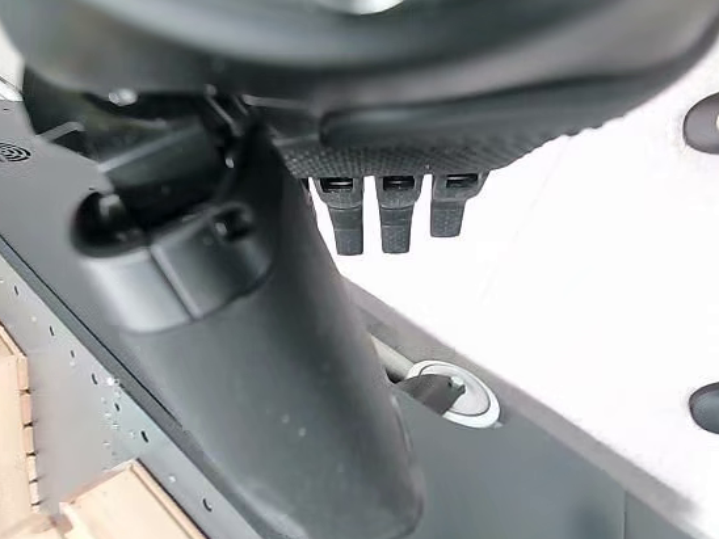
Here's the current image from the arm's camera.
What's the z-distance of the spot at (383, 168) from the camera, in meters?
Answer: 0.090 m.
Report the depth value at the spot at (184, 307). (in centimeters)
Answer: 5.3 cm.
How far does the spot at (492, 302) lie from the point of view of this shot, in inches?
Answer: 21.5 in.
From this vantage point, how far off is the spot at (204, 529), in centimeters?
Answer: 33.1 cm.
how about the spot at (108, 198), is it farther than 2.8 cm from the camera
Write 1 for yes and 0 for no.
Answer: 1
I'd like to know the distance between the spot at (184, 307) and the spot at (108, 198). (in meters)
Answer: 0.020 m.
